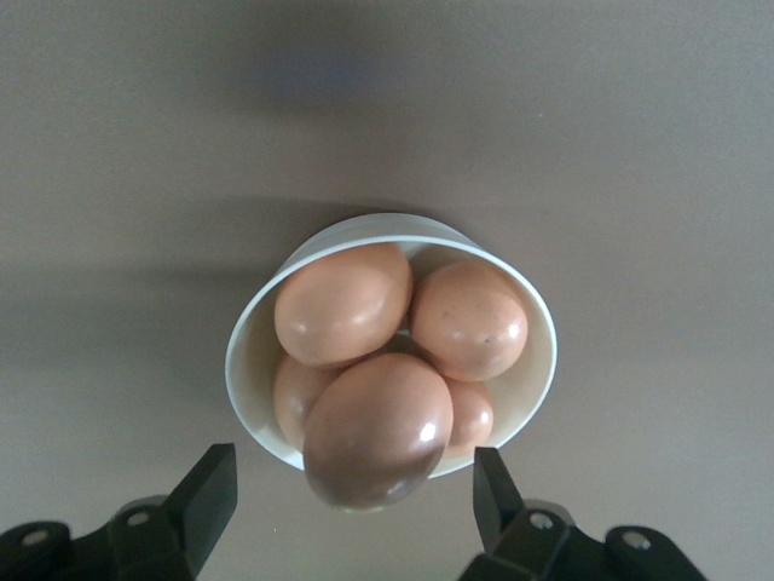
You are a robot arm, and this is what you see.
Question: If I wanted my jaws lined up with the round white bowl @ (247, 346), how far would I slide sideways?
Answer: left 3.9 cm

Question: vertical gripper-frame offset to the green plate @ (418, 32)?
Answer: I don't see the green plate anywhere in the frame.

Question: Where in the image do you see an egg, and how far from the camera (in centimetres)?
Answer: (376, 429), 14.4 cm

